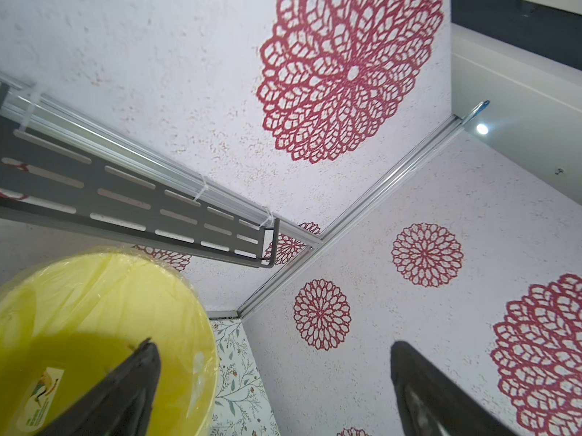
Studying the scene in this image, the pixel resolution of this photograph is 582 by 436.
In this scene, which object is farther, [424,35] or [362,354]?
[362,354]

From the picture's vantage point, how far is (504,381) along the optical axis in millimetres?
559

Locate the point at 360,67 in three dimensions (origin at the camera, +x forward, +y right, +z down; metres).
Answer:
(0.449, 0.124, -0.257)

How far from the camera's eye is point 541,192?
0.598 meters

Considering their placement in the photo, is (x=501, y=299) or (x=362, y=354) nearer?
(x=501, y=299)

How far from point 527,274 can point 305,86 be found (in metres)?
0.625

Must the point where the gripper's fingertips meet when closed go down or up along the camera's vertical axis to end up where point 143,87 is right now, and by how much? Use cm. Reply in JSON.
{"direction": "up", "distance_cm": 21.4}

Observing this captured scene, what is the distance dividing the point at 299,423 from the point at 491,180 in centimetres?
85.8

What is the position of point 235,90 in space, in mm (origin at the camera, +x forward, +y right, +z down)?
(374, -87, -186)

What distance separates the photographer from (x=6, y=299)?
0.743 feet

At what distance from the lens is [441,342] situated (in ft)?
2.078

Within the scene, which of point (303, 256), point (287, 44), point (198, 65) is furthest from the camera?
point (303, 256)

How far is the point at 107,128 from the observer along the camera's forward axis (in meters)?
0.324

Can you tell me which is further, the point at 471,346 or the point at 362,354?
the point at 362,354

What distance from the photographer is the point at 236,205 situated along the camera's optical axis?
1.679ft

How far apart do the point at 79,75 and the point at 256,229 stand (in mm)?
401

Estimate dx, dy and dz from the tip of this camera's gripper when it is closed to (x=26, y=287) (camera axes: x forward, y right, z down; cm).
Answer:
(15.4, -27.9, 2.0)

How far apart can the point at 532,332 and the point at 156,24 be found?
85.4 cm

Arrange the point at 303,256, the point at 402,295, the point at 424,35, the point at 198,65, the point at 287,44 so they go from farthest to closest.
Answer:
the point at 303,256, the point at 402,295, the point at 424,35, the point at 287,44, the point at 198,65

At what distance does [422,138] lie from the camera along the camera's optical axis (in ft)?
2.373

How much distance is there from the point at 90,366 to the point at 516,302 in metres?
0.885

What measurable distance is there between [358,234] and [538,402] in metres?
0.500

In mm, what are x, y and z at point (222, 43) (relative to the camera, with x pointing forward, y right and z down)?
(324, -93, -221)

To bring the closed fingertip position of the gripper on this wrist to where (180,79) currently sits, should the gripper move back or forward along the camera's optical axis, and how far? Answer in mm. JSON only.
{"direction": "forward", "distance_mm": 236}

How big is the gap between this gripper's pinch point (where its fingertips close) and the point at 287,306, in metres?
0.839

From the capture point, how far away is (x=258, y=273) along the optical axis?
856mm

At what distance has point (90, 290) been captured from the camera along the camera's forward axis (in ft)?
1.187
